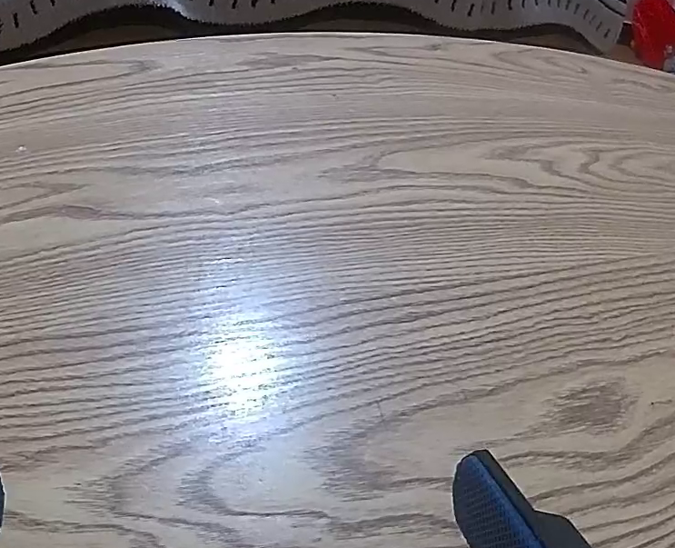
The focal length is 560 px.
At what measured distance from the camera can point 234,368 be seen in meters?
0.221

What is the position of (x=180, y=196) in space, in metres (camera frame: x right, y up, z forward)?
(-0.083, 0.042, 0.288)

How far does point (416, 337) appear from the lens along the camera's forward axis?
0.247 metres

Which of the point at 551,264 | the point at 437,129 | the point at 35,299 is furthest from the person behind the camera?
the point at 437,129

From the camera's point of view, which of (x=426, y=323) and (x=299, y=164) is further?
(x=299, y=164)

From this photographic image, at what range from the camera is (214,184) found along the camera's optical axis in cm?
29.8

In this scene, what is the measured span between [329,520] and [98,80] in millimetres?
340

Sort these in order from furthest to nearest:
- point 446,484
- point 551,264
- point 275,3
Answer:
point 275,3 > point 551,264 > point 446,484

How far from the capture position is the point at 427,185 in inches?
12.84

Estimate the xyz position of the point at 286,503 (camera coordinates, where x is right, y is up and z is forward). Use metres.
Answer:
(-0.016, -0.081, 0.186)

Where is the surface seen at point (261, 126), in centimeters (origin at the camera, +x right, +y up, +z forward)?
(-4.6, 9.4, 34.4)

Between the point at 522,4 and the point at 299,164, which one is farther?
the point at 522,4

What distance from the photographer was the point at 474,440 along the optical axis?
0.216m

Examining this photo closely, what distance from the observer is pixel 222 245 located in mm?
267

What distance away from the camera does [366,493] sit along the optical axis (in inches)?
7.61

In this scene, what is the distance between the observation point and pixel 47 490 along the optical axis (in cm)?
17.0

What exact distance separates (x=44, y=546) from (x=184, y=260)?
0.476ft

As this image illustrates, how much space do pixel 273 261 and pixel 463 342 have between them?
3.81 inches

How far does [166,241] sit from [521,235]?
195 millimetres

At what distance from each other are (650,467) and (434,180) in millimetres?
201

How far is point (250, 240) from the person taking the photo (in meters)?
0.272

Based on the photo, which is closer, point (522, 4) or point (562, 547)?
point (562, 547)

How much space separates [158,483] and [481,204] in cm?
23.4
